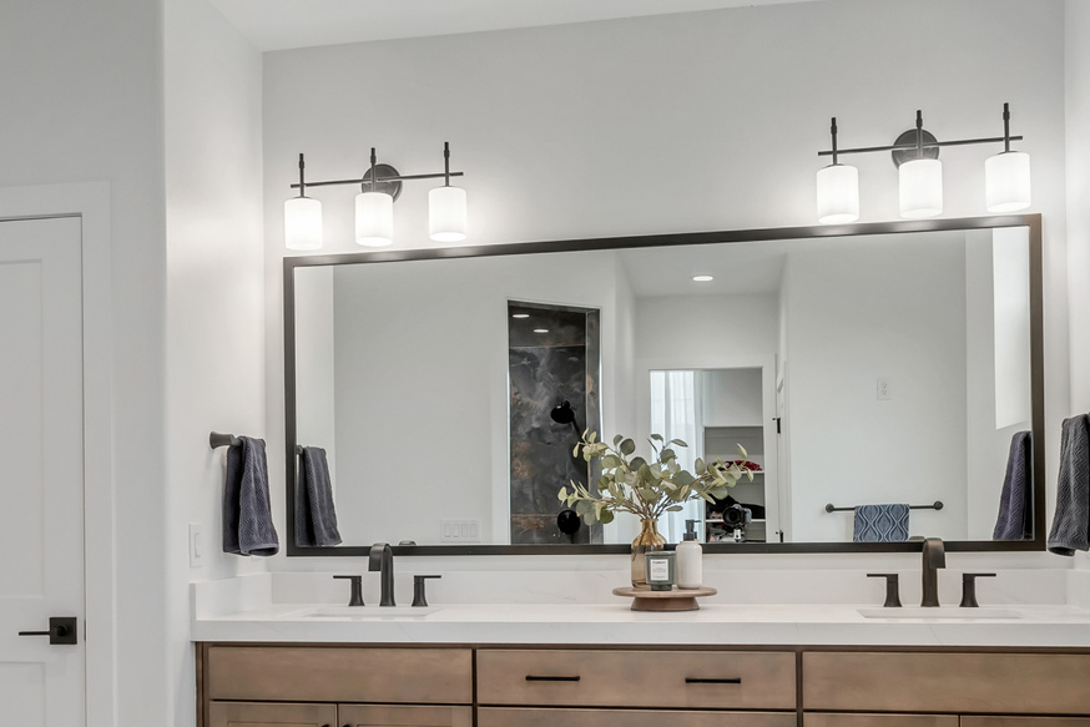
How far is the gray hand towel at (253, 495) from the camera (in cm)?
331.8
